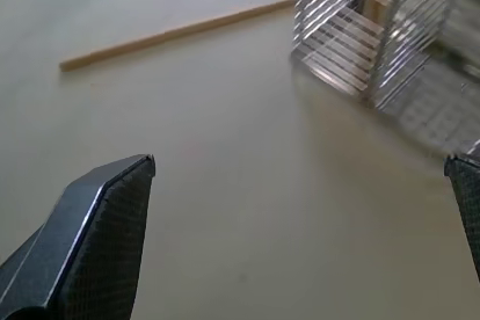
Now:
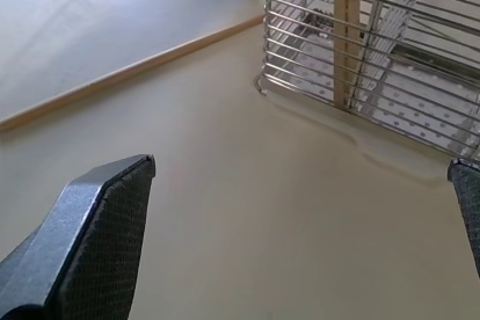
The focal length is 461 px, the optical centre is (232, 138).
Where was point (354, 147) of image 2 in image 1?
[363, 137]
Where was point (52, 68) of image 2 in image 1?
[116, 18]
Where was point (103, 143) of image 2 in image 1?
[144, 93]
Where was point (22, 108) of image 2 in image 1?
[84, 50]
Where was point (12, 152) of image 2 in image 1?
[69, 87]
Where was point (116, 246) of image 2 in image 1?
on the gripper
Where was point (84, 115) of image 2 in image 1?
[133, 65]
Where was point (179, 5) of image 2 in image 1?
out of view
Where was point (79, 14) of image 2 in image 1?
out of view
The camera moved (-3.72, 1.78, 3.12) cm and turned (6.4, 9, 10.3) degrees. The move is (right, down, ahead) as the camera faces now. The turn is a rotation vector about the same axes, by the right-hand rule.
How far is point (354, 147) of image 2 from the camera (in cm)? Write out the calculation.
In image 1: (363, 137)
Lens distortion: small
With the camera's turn undone = (363, 137) rotated by (-6.4, -9, -10.3) degrees = (290, 171)
Shift in x = 290 - 354 = -64 px
Pixels from centre = 290 - 232 = 58 px
Depth = (focal length · move right - pixels from centre · move ahead) / shift = (461 · (-3.72) - 58 · 3.12) / (-64) = (-1714.92 - 180.96) / (-64) = -1895.88 / (-64) = 29.6 cm
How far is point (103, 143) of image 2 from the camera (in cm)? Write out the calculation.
In image 1: (144, 93)
Lens distortion: small
With the camera's turn undone = (144, 93) rotated by (-6.4, -9, -10.3) degrees = (64, 167)
Shift in x = 64 - 103 = -39 px
Pixels from centre = 64 - 232 = -168 px
Depth = (focal length · move right - pixels from centre · move ahead) / shift = (461 · (-3.72) - (-168) · 3.12) / (-39) = (-1714.92 - (-524.16)) / (-39) = -1190.76 / (-39) = 30.5 cm
